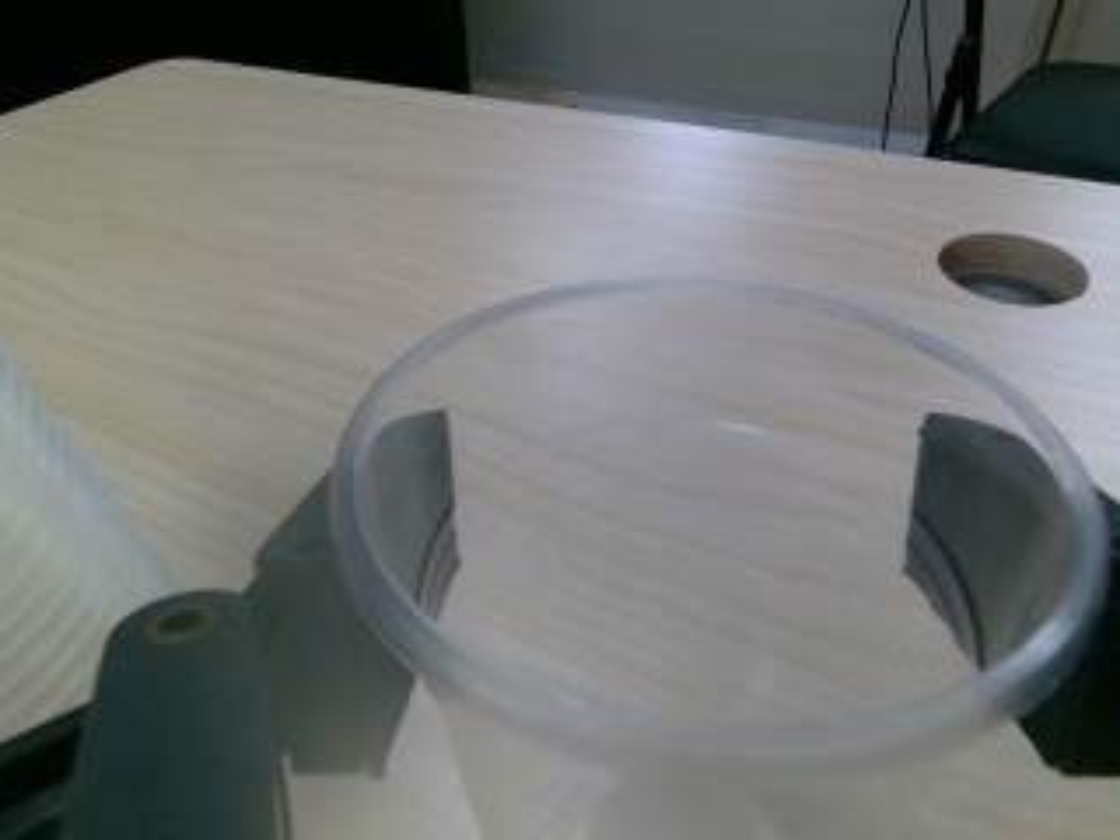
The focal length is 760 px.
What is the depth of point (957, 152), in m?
0.89
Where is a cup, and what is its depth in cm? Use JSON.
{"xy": [677, 614], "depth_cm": 18.4}
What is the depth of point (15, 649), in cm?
11.9
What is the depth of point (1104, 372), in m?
0.23
